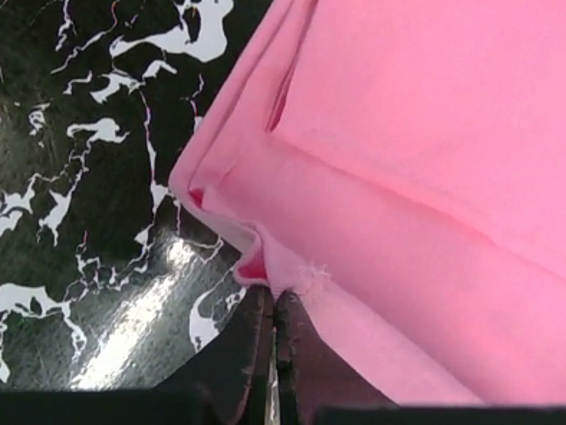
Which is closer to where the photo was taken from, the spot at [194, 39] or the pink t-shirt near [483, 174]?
The spot at [194, 39]
